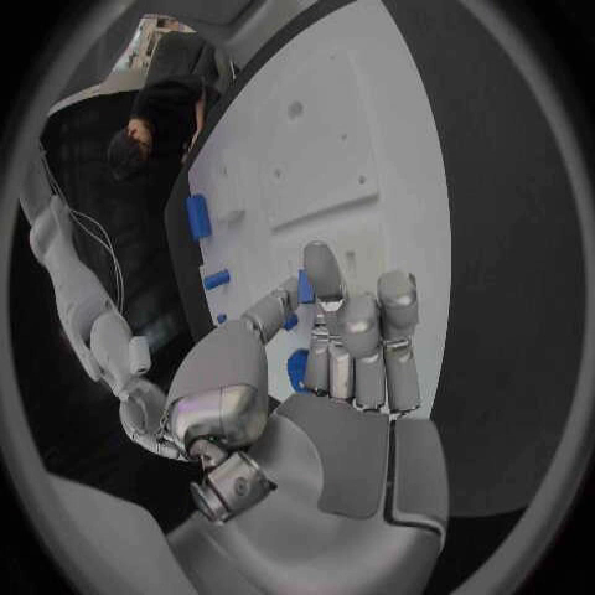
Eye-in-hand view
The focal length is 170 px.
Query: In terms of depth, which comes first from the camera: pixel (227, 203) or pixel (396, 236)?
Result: Pixel (396, 236).
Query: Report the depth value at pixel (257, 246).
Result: 20.1 centimetres.
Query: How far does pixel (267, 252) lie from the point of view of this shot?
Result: 19.3 centimetres.
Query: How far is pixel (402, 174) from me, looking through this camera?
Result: 9.6 centimetres.
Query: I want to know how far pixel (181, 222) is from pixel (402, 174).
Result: 47.5 centimetres.
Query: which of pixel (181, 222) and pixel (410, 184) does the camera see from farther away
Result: Pixel (181, 222).
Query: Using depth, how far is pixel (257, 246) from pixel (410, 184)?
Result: 16.9 centimetres.
